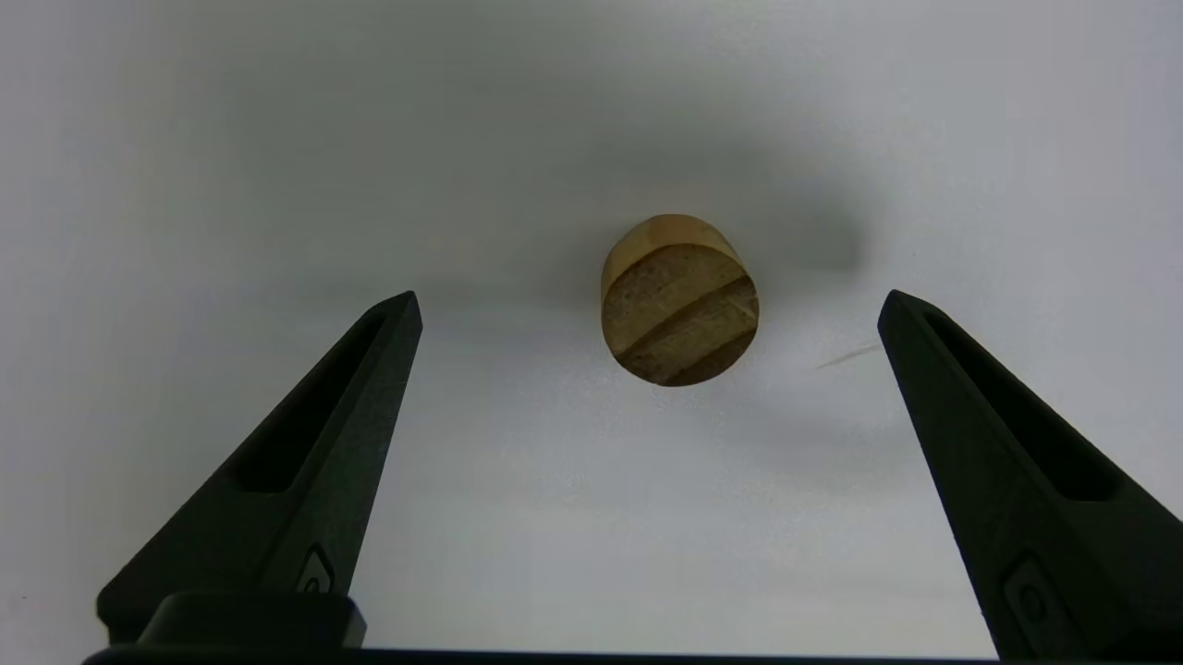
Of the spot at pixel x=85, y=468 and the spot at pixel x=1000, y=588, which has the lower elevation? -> the spot at pixel x=85, y=468
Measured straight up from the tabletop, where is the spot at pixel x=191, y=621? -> 3.7 in
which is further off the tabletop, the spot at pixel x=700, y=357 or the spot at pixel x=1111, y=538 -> the spot at pixel x=1111, y=538
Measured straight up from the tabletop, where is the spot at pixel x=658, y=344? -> 0.9 in
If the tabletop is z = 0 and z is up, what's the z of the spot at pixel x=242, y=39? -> 0.0 in
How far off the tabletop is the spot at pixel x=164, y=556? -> 3.3 in
